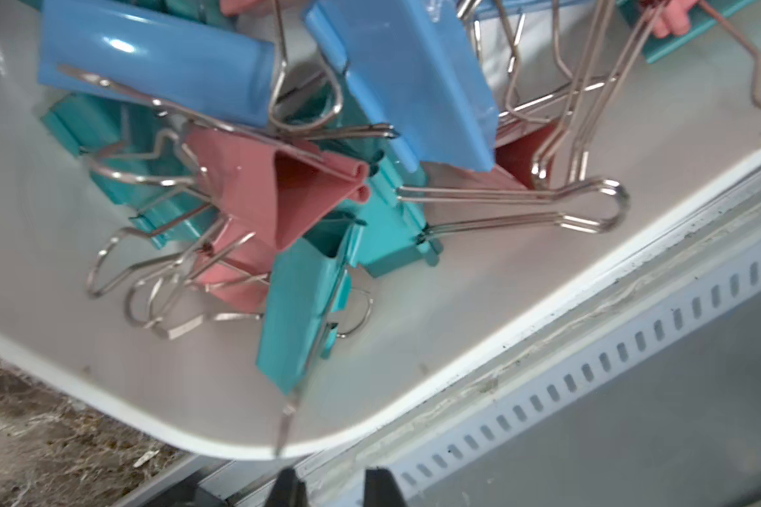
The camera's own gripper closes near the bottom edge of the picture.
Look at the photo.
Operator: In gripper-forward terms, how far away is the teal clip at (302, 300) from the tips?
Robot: It's 2 inches.
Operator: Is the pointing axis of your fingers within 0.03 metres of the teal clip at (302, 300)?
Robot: Yes.
